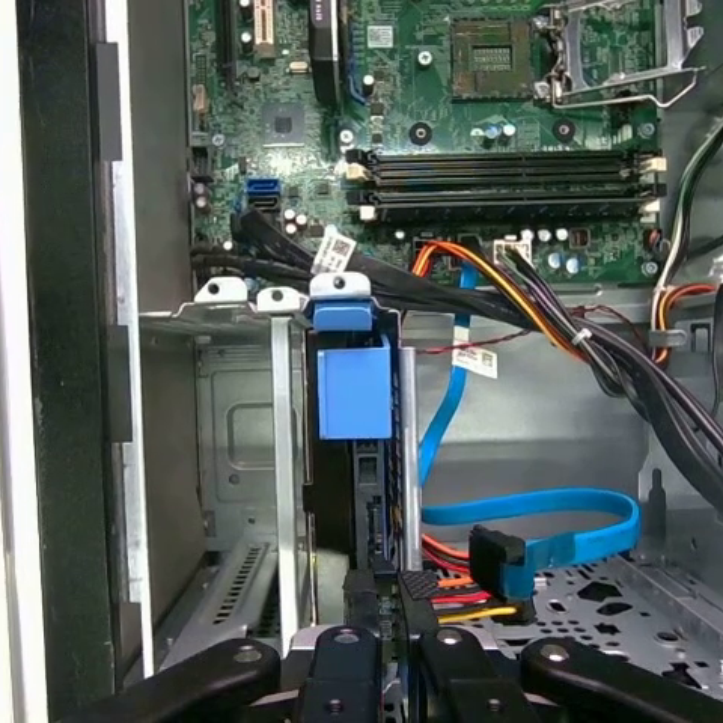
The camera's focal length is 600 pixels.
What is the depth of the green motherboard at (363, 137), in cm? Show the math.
True span ~ 24.6 cm
Edges: (190, 133), (658, 144)
Apparent span = sqrt((658 - 190)**2 + (144 - 133)**2) = 468 px
Distance = focal length * true span / apparent span = 600 * 24.6 / 468 = 31.5 cm
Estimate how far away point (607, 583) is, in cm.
29.5
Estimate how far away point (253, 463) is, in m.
0.327
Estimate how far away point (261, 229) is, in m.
0.258
